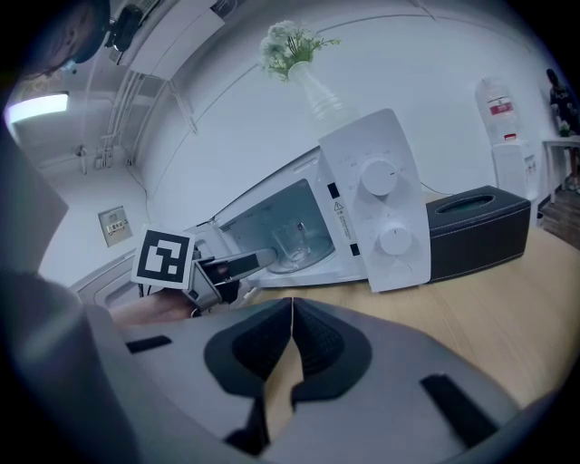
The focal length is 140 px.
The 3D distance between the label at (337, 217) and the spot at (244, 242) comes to 314 millimetres.
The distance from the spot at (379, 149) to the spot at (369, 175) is 36 millimetres.
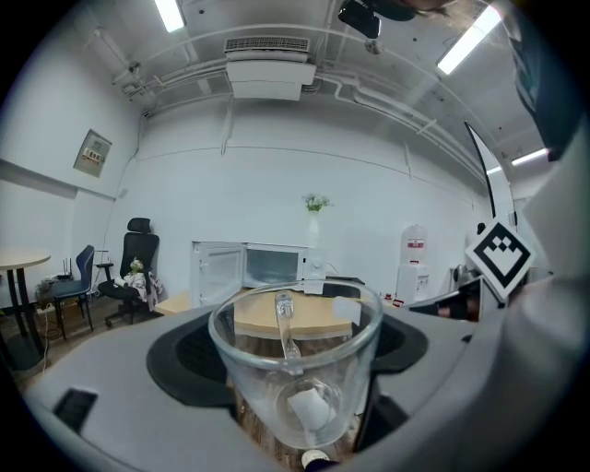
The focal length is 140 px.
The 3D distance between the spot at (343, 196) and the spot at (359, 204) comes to 218 millimetres.
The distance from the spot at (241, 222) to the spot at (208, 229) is 384 millimetres.
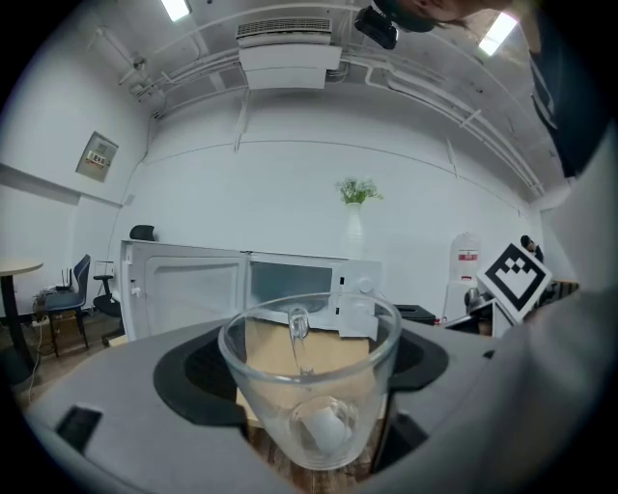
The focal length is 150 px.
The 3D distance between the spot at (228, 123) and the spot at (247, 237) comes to 1516 millimetres.
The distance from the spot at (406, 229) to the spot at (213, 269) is 1486 millimetres.
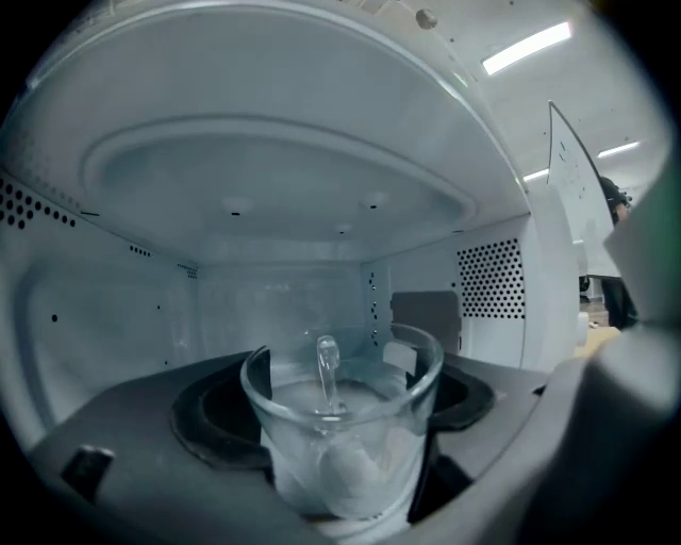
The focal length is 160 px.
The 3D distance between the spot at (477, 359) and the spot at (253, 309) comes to 289 millimetres.
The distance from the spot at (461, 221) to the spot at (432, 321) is 115 millimetres.
